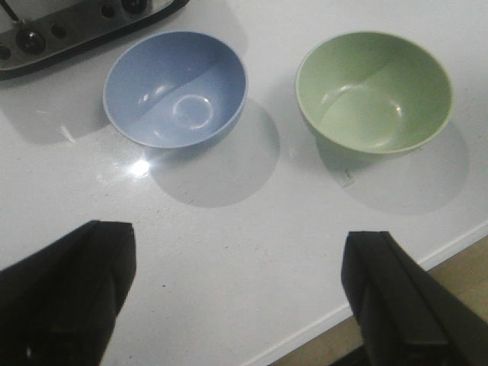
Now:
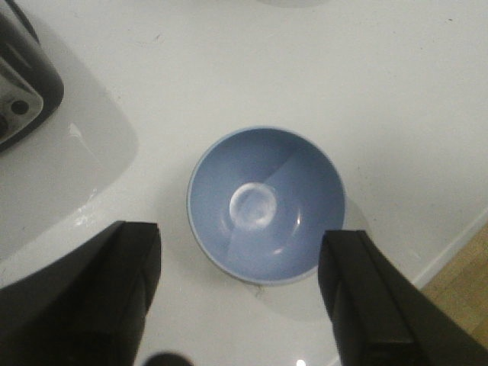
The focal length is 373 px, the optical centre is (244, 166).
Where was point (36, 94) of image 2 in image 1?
out of view
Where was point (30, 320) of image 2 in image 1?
on the gripper
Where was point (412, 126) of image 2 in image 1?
out of view
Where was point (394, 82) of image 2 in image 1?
out of view
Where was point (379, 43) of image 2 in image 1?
out of view
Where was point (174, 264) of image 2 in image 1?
[269, 145]
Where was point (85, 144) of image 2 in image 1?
hidden
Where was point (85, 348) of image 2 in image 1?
on the gripper
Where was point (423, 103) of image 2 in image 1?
out of view
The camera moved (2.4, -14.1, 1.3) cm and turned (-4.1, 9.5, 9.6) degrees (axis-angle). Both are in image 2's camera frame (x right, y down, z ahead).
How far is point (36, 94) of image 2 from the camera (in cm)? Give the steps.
Match in image 1: out of view, so can't triangulate
Depth by eye ≈ 36.2 cm
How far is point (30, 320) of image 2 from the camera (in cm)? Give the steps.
Match in image 1: it moves with the camera, so can't triangulate
Depth by eye ≈ 6.7 cm
